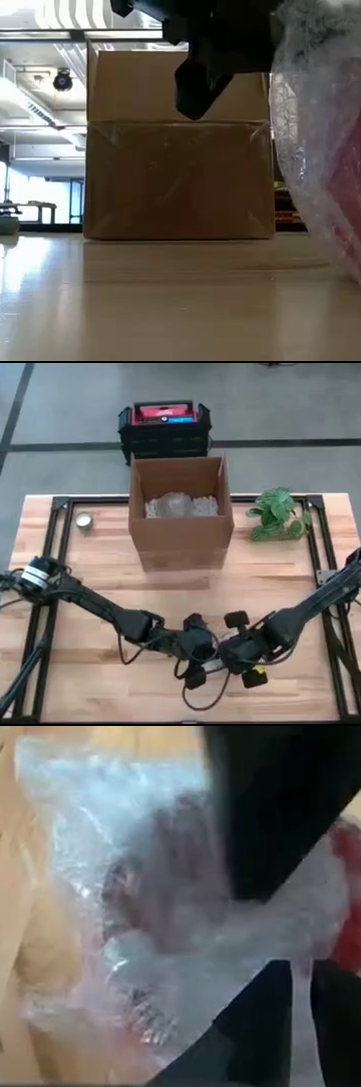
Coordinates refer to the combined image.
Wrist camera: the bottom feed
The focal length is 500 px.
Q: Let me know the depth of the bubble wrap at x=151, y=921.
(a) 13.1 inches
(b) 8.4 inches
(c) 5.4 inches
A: c
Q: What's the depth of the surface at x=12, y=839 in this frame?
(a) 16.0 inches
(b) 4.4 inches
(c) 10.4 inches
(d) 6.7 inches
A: c
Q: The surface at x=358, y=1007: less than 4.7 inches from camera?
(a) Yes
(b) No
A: a
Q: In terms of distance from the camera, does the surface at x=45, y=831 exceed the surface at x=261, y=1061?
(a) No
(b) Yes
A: b
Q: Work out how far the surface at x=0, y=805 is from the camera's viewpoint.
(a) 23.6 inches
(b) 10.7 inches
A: b
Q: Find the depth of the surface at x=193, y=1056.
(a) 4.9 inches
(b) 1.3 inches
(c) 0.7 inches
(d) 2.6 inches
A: d
